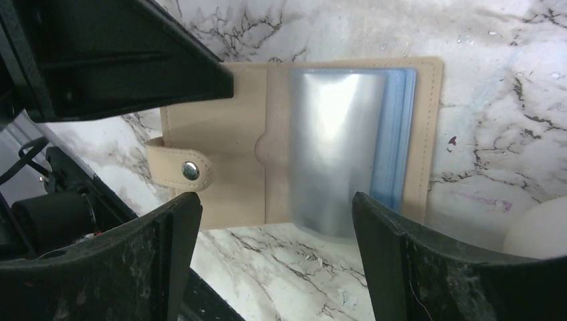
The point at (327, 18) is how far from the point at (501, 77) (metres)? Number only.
0.093
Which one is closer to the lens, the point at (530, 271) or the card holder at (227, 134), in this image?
point at (530, 271)
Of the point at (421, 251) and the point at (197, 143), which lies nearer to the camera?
point at (421, 251)
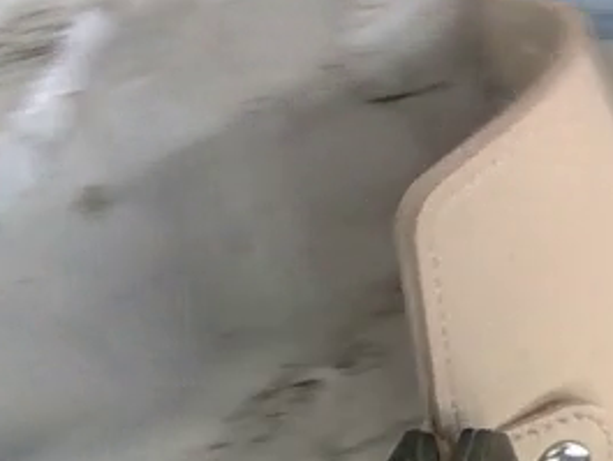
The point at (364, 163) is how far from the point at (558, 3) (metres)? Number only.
0.043
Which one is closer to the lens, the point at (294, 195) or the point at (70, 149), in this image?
point at (70, 149)
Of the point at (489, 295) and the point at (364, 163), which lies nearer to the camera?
point at (489, 295)
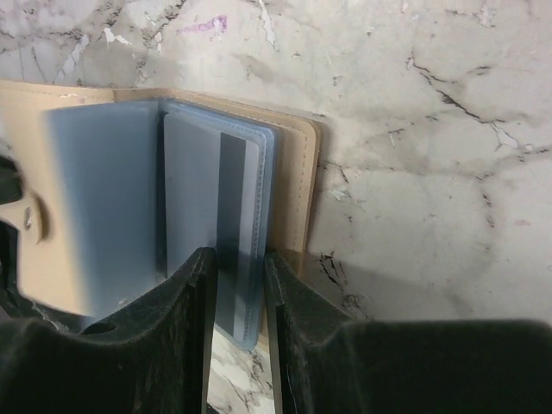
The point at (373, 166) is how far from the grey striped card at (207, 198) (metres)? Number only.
0.064
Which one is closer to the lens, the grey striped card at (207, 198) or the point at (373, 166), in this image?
point at (373, 166)
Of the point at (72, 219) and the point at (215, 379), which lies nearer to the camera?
point at (72, 219)
